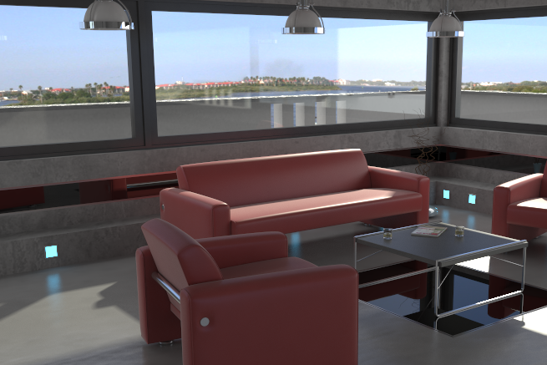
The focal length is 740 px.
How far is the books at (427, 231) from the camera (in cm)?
628.6
